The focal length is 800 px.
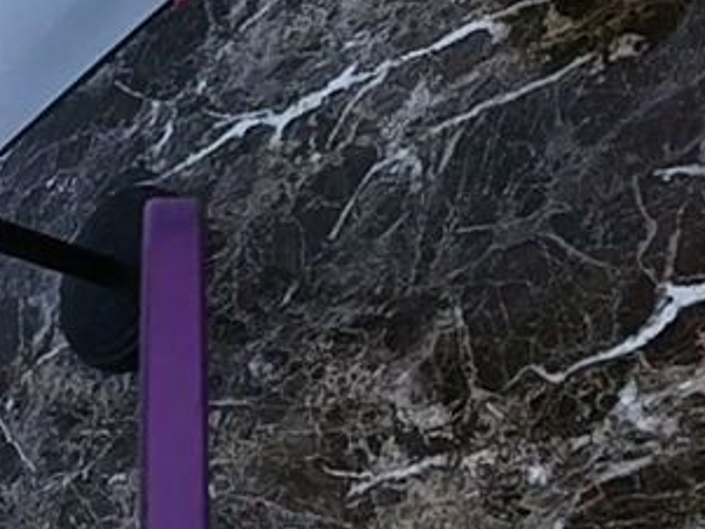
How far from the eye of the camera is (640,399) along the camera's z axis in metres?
0.271

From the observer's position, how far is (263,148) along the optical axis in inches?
16.60

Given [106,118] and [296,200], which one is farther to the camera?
[106,118]

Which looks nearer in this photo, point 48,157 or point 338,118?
point 338,118

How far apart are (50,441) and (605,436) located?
341 millimetres

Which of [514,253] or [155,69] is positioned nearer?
[514,253]

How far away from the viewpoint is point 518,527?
284mm

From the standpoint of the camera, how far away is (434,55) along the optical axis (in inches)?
14.42

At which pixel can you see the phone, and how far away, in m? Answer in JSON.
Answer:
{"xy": [174, 410], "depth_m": 0.086}

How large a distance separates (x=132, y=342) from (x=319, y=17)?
0.670 feet

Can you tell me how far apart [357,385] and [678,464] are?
0.470ft

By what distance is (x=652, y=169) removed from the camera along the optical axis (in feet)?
0.947

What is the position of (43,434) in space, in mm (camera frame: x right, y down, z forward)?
(-191, 111, 475)

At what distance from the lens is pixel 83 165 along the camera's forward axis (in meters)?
0.531

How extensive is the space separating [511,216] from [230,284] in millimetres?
156

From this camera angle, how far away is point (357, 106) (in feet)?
1.275

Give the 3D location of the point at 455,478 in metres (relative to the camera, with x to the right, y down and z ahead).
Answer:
(0.042, 0.083, 0.305)

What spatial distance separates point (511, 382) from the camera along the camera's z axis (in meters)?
0.303
